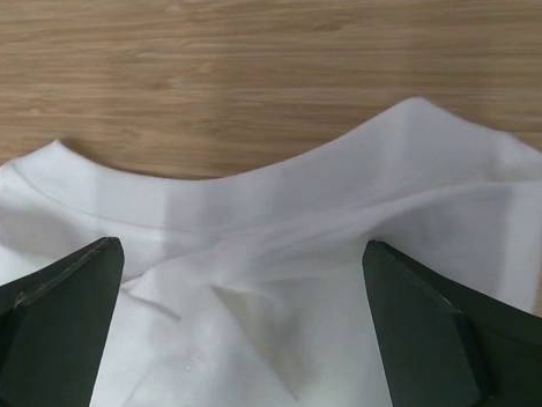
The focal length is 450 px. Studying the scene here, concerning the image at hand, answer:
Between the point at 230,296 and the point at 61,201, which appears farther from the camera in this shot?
the point at 61,201

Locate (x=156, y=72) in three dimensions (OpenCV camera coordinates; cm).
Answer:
(-4.8, -5.4, 18.5)

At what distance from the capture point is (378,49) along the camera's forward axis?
0.156 metres

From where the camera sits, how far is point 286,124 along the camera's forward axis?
6.57 inches

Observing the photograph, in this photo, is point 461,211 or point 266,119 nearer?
point 461,211

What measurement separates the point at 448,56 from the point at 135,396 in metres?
0.172

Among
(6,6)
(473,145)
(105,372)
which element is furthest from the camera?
(6,6)

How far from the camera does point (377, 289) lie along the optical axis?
139 millimetres

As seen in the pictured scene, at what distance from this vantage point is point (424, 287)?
10.3cm

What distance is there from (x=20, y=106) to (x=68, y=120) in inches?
1.24

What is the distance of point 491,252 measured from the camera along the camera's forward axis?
145mm

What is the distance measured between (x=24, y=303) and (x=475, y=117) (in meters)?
0.137

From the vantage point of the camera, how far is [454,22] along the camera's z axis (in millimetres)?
148

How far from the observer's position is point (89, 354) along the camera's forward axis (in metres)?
0.120

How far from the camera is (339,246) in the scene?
16.1 cm

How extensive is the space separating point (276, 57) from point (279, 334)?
10.3 centimetres

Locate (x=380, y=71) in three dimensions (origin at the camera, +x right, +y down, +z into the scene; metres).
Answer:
(0.037, -0.045, 0.156)

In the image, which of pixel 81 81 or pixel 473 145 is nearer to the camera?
pixel 473 145

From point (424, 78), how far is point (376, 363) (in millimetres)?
97

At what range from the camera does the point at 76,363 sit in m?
0.111

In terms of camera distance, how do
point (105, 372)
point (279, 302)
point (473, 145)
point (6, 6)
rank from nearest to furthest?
1. point (473, 145)
2. point (279, 302)
3. point (105, 372)
4. point (6, 6)

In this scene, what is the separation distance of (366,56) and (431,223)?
6.1cm

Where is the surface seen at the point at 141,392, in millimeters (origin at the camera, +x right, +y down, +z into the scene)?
(-52, 76, 180)
